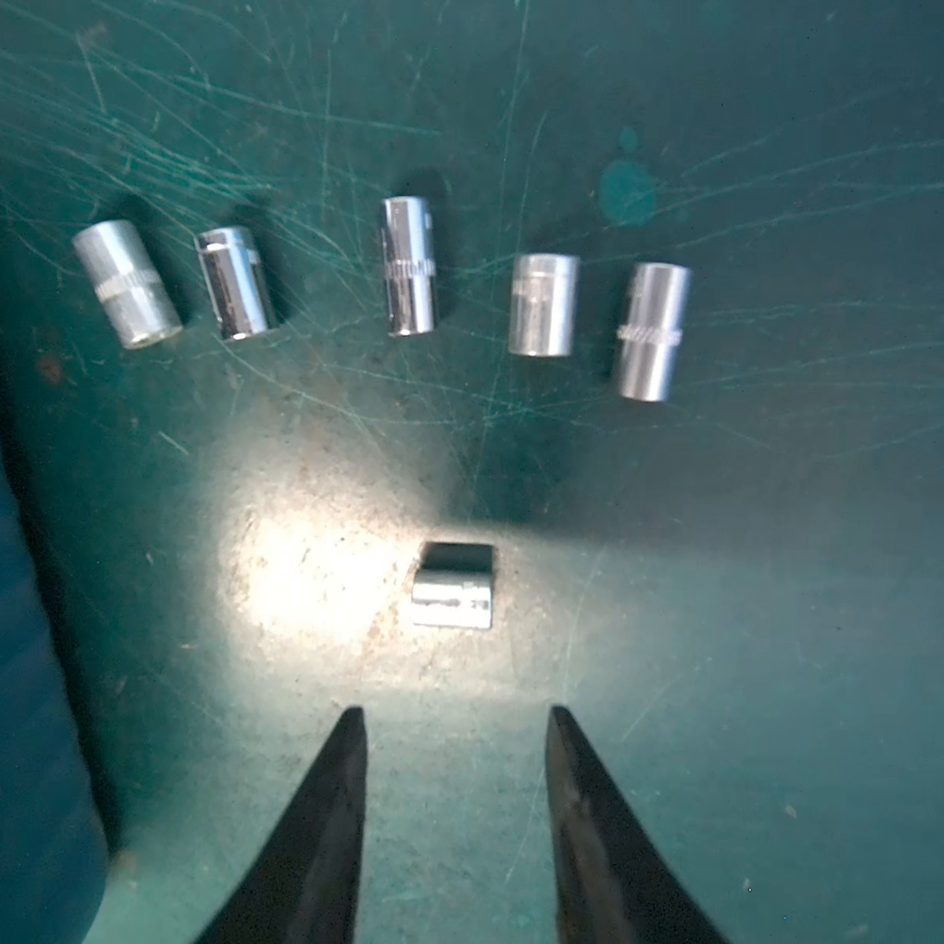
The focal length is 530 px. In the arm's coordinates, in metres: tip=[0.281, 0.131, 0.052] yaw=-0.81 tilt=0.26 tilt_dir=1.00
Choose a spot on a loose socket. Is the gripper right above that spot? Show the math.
Loose socket: pixel (455, 599)
Spot straight below the gripper: (453, 630)
Gap right in the image ≈ 0.000 m
Gap up in the image ≈ 0.013 m
Image right, in the arm's axes = (cos(yaw), sin(yaw)) = (cos(-0.81), sin(-0.81)) = (0.689, -0.724)
Image up, in the arm's axes = (-sin(yaw), cos(yaw)) = (0.724, 0.689)
Move = gap right · image right + gap up · image up = 0.000 · (0.689, -0.724) + 0.013 · (0.724, 0.689) = (0.009, 0.009) m
Target = tip + move = (0.281, 0.131) + (0.009, 0.009) = (0.290, 0.140) m
Length of the move = √(0.009² + 0.009²) = 0.013 m
Lined up (within 0.02 m)? 0.013 < 0.02, so yes
